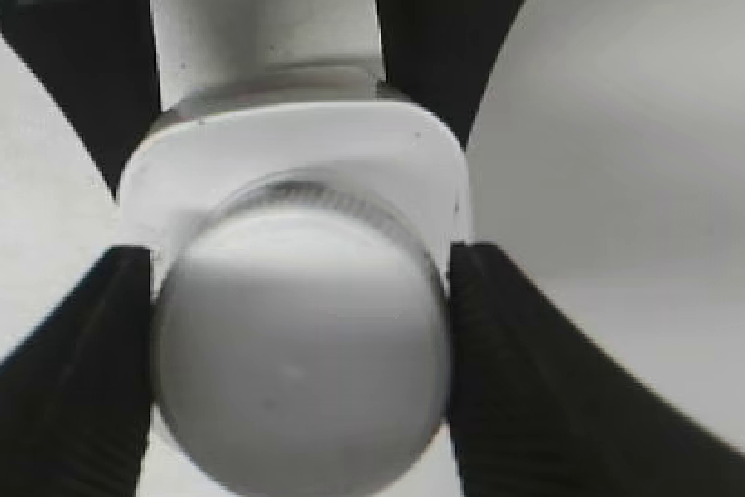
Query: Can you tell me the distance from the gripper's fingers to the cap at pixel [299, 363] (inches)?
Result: Approx. 0.7 inches.
